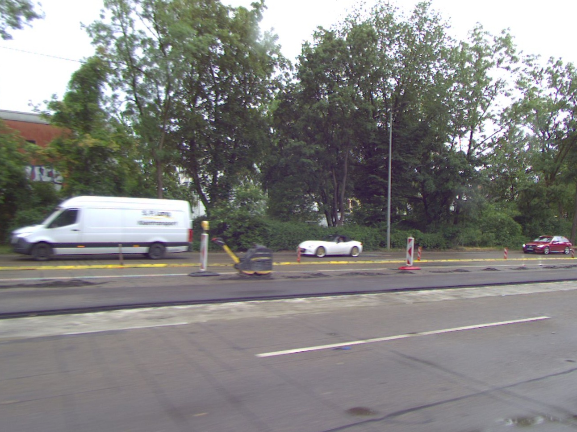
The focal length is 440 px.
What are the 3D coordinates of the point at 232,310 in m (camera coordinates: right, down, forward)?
(-1.05, 1.70, 8.21)

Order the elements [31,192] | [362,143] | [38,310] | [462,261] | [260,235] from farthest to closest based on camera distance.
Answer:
[362,143] → [260,235] → [31,192] → [462,261] → [38,310]

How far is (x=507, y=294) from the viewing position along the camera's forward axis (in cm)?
1017

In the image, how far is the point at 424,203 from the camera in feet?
118

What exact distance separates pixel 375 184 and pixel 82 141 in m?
20.6

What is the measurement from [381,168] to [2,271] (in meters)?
25.2

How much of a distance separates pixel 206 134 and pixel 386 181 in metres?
12.6

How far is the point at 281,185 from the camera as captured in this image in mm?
28929

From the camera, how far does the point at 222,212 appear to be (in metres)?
24.8

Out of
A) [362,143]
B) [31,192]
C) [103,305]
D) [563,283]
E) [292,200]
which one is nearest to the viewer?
[103,305]

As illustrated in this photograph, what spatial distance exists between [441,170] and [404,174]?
2.70 meters

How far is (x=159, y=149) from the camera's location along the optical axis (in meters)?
23.8

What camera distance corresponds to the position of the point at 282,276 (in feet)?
42.1

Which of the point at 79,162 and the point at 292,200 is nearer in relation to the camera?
the point at 79,162

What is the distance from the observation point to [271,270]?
14.4 meters

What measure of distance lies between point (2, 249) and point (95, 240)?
4.59 m

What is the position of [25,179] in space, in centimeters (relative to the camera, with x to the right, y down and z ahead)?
(-1312, -174, 2236)

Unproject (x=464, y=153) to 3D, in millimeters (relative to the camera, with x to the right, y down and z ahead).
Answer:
(13468, -4604, 33531)

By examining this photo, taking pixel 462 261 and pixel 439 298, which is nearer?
pixel 439 298

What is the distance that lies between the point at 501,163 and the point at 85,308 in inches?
1863

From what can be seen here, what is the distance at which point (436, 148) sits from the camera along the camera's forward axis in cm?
3765

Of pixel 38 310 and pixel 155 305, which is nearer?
pixel 38 310

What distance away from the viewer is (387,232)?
30.5m
